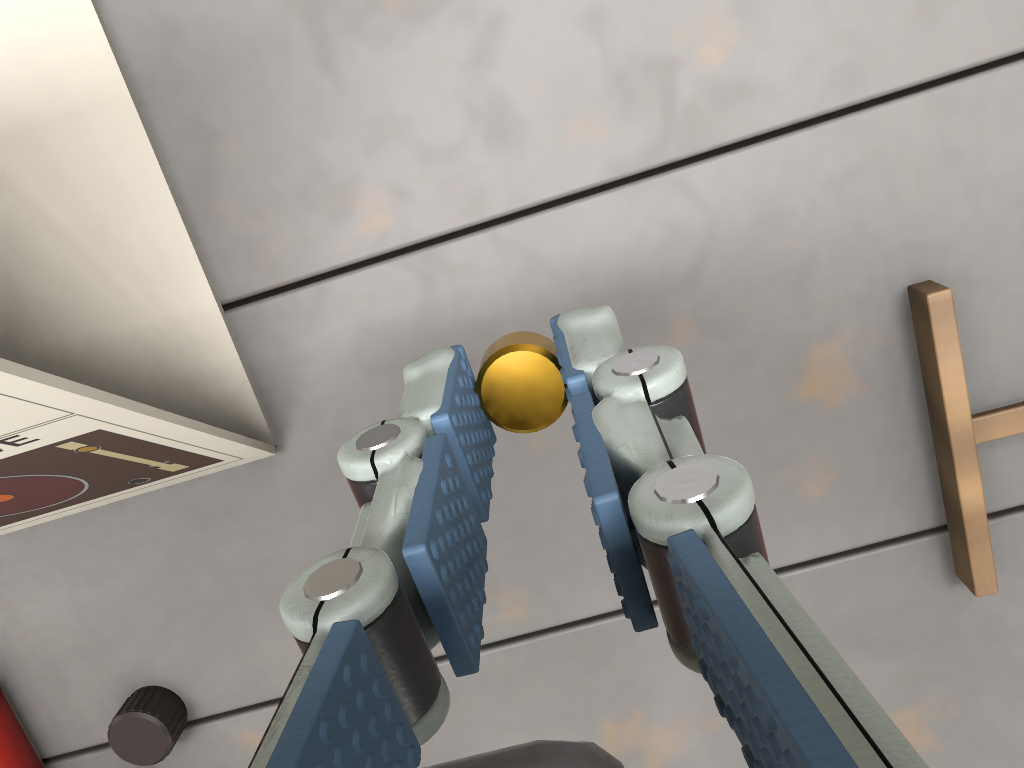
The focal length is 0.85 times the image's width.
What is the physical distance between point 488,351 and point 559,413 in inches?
0.81

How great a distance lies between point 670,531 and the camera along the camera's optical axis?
0.351 ft

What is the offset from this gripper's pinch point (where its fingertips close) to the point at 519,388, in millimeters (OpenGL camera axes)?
(-1, 6, -13)

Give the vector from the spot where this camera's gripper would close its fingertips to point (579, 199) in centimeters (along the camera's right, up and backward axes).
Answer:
(1.9, 6.7, -11.1)

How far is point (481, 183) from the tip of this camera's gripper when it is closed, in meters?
0.131

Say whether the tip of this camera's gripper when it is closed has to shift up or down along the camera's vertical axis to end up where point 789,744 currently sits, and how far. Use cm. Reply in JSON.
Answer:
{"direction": "down", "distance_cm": 2.4}

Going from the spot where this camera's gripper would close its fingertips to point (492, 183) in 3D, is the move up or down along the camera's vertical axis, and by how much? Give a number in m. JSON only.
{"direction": "up", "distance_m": 0.072}

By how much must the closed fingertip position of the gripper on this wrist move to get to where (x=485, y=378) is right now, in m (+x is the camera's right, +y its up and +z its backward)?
(-0.008, 0.009, -0.013)

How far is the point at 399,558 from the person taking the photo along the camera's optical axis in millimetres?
130

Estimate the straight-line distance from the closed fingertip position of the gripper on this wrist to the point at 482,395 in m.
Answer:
0.017

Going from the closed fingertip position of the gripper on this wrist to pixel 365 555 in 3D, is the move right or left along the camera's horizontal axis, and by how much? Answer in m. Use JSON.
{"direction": "left", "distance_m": 0.023}

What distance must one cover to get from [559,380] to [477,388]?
17 millimetres

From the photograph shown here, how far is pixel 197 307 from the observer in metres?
0.293

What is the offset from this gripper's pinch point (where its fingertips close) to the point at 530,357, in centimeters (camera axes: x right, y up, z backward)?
(0.1, 1.3, -1.1)

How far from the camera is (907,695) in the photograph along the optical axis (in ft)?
1.089

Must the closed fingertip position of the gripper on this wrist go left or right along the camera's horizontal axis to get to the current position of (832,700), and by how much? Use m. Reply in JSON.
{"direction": "right", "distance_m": 0.026}

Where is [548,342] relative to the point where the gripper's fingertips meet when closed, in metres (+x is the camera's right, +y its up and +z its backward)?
(0.005, 0.016, -0.019)

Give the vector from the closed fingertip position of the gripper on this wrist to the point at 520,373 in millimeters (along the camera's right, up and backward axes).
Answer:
(-1, 10, -12)

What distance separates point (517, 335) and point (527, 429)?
2.1 cm

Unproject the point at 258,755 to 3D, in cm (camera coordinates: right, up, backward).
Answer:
(-2.7, -4.0, -9.4)
